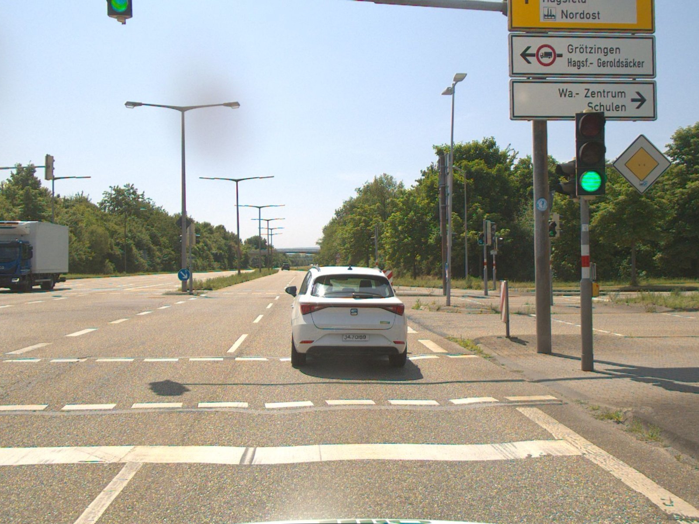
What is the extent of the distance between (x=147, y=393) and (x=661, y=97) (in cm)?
950

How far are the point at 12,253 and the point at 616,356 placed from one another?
3416cm

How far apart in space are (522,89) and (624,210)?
113 ft

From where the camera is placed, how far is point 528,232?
57.0 metres

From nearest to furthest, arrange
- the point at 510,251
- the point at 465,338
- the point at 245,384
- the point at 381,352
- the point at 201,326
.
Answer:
the point at 245,384 → the point at 381,352 → the point at 465,338 → the point at 201,326 → the point at 510,251

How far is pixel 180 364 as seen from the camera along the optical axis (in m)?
10.5

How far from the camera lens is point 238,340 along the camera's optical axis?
13772 mm

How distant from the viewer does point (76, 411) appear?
7134 millimetres

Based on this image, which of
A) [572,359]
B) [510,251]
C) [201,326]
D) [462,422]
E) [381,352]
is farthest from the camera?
[510,251]

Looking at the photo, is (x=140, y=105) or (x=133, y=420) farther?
(x=140, y=105)

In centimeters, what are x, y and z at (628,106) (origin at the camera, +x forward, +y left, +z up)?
(1208, -475, 252)

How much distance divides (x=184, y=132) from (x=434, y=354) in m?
26.2

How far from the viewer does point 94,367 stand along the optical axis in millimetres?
10068

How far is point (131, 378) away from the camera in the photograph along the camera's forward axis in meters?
9.34

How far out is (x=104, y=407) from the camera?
7.39 m

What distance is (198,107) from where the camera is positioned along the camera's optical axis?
35.1 m

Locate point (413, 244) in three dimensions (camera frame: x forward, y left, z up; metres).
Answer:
(58.98, -5.37, 1.40)

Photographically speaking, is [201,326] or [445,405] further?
[201,326]

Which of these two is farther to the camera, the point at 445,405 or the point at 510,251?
the point at 510,251

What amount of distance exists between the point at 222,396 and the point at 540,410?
352cm

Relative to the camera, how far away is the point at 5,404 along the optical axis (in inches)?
298

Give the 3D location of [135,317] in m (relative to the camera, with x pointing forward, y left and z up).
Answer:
(19.64, 6.00, -1.48)

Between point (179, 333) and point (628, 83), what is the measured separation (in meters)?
9.98
